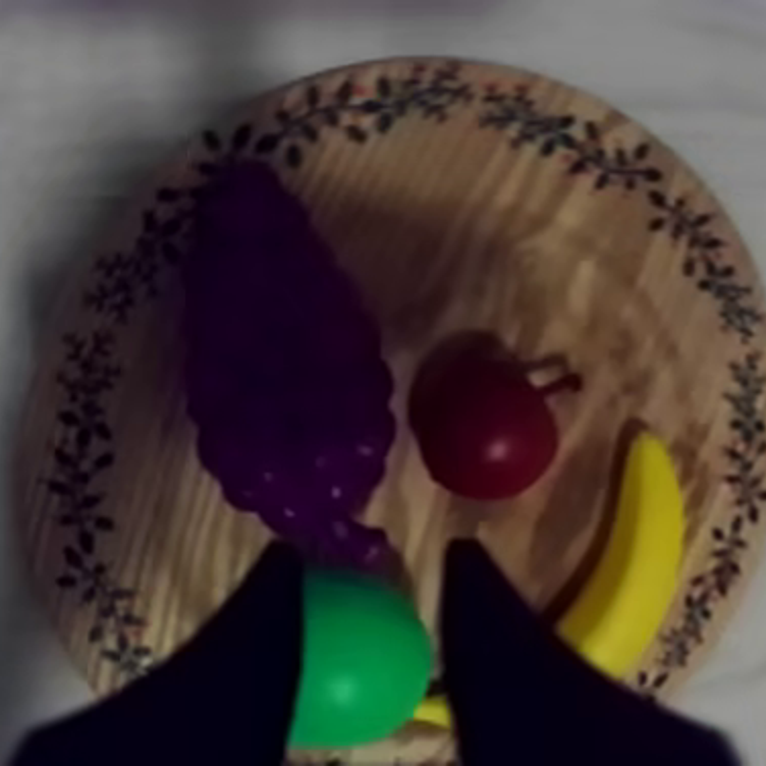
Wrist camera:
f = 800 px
If the camera pans right, does the banana leave the frame earlier or later than whatever is at the centre right now?
Later.
Suppose the banana stays put and the small red fruit at 483,420 gets nudged away from it. Seen from the camera, does the small red fruit at 483,420 slide right or left?
Left.
